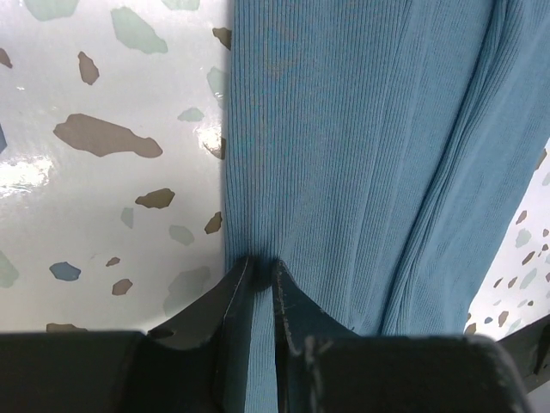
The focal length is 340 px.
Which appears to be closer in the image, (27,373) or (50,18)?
(27,373)

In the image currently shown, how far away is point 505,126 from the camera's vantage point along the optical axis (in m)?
0.187

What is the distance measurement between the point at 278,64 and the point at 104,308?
11.6 cm

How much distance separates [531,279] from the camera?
279mm

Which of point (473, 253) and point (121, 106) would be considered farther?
point (473, 253)

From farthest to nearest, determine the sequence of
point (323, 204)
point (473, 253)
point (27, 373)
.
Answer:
point (473, 253)
point (323, 204)
point (27, 373)

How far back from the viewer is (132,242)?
0.126m

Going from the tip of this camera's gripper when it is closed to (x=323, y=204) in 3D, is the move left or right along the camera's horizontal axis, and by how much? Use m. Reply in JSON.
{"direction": "right", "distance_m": 0.028}

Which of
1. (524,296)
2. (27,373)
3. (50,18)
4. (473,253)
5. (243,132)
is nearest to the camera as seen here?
(27,373)

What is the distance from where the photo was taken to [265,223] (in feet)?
0.473

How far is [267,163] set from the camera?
0.135 metres

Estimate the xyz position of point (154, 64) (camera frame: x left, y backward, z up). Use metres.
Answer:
(0.040, -0.105, 0.045)

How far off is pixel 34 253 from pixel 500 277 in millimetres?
293

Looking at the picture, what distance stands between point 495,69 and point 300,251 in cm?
13.2

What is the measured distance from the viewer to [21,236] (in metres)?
0.109

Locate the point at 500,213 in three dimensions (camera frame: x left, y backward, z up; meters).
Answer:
(-0.143, -0.216, -0.003)

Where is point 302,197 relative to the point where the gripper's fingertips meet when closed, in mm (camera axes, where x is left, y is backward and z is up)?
(-18, 0, 30)

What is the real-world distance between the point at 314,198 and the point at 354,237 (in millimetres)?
34

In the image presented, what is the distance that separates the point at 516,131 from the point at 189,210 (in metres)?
0.189

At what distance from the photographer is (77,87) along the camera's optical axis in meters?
0.099

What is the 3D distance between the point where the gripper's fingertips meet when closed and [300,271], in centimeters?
2.6

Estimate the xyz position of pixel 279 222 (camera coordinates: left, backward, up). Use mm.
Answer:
(0, -147, -6)

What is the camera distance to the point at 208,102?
116mm

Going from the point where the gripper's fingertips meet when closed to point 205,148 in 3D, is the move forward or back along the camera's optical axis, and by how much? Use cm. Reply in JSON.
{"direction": "back", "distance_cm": 2.6}

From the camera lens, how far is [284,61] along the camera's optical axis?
0.400ft

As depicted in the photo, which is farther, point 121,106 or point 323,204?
point 323,204

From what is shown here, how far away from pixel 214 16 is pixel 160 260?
0.296 feet
